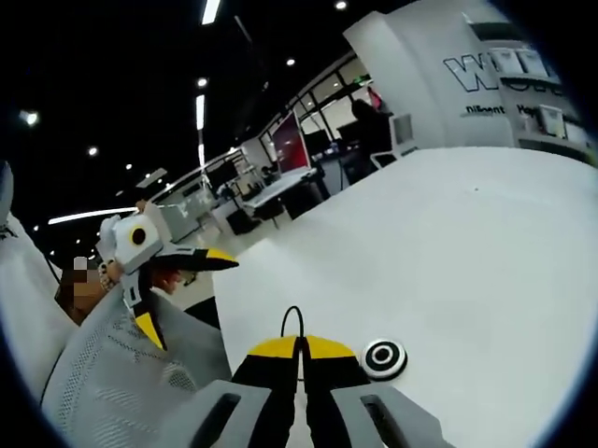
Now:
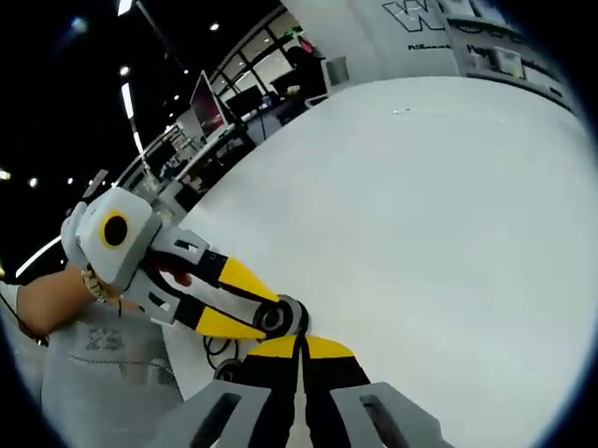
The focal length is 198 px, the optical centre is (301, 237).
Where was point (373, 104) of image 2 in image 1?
[444, 176]
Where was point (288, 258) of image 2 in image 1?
[384, 310]
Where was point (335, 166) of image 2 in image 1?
[420, 237]
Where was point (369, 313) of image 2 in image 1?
[447, 356]
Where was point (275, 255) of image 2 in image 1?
[371, 306]
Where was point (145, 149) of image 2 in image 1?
[206, 163]
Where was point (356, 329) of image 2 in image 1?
[437, 367]
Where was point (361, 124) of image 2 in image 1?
[437, 198]
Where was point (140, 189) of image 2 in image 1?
[192, 199]
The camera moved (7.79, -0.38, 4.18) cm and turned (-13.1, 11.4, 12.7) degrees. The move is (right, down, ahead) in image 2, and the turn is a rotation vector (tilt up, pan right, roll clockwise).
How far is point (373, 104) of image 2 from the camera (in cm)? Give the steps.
In image 1: (444, 176)
Lens distortion: too large to triangulate
Depth by eye ≈ 42.1 cm
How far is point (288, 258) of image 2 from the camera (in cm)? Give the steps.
In image 1: (384, 310)
Lens distortion: too large to triangulate
Depth by eye ≈ 19.6 cm
